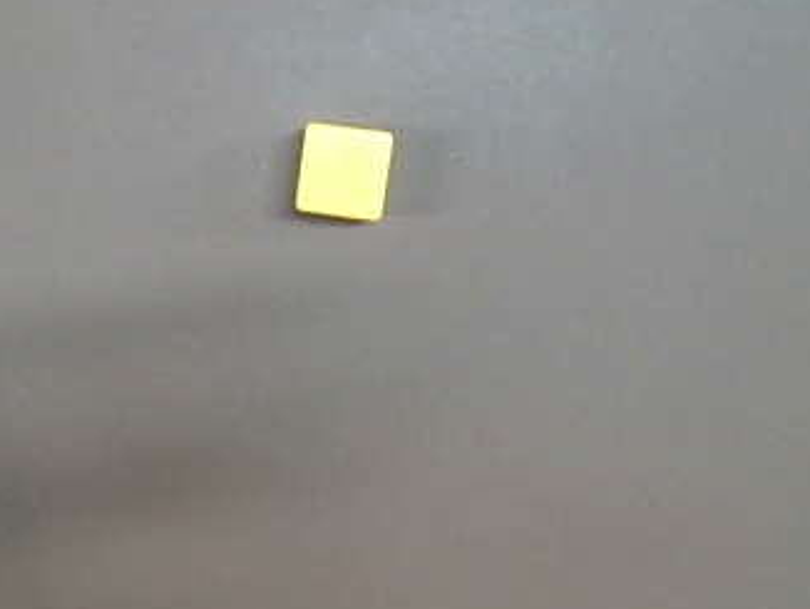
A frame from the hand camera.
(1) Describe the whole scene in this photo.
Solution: A single small yellow square block with slightly rounded corners sits on a plain grey surface. It is above and a little left of the centre, and the rest of the surface is empty apart from soft shadows and a few tiny specks.
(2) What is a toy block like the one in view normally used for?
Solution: Stacking and building
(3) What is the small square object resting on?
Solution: A plain grey surface
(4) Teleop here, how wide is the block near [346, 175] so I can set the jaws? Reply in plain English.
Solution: A gripper closing on the block near [346, 175] needs an opening of about 53 millimeters.
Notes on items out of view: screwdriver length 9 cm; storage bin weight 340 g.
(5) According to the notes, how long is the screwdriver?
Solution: The screwdriver is 9 cm long.
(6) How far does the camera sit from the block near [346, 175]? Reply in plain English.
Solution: The block near [346, 175] sits 563 millimeters from the camera.
